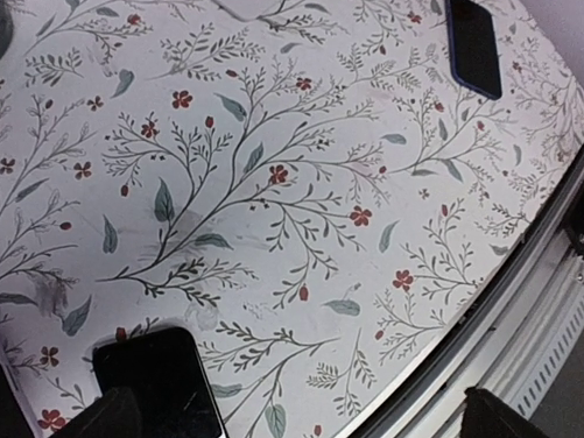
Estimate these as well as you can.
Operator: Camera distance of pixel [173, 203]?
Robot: 273 mm
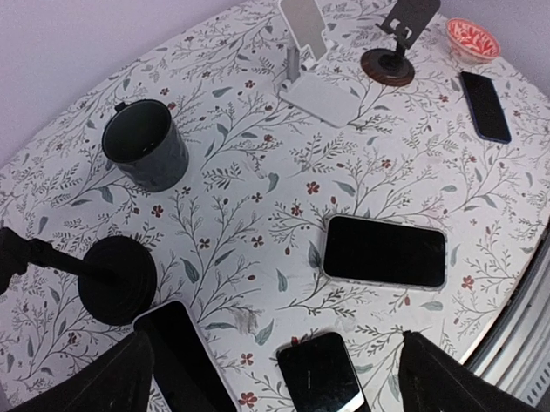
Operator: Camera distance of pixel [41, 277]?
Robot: 329 mm
